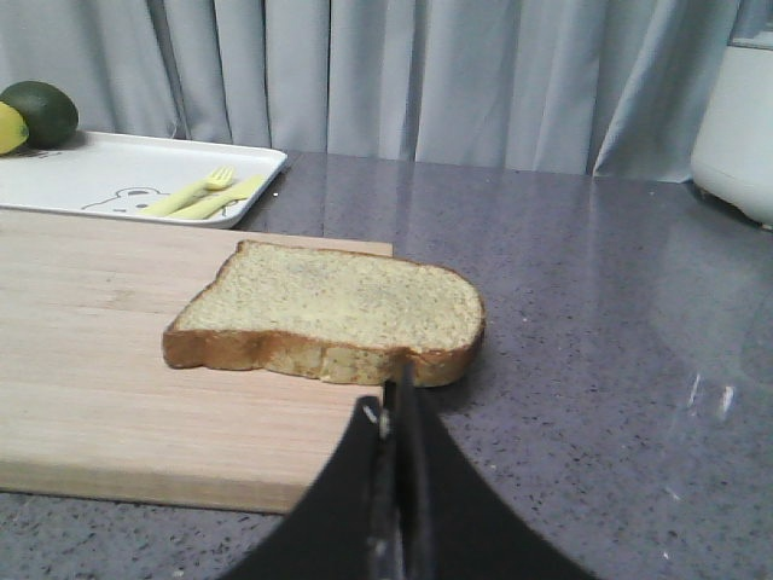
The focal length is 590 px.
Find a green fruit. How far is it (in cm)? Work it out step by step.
Location: (50, 111)
Edge pixels: (25, 121), (66, 95)
Size in pixels = √((66 - 25)² + (121 - 95)²) = 49 px
Actual size ≈ 5.1 cm
Distance = focal length × actual size / size in pixels = 590 × 5.1 / 49 = 61.4 cm
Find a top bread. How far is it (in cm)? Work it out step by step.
Location: (329, 314)
Edge pixels: (191, 301), (482, 330)
Size in pixels = √((482 - 191)² + (330 - 301)²) = 292 px
Actual size ≈ 13.9 cm
Distance = focal length × actual size / size in pixels = 590 × 13.9 / 292 = 28.1 cm
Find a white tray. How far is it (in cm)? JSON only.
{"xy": [103, 174], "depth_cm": 57.0}
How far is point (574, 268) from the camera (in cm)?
45.9
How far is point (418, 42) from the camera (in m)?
0.704
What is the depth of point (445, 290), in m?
0.320
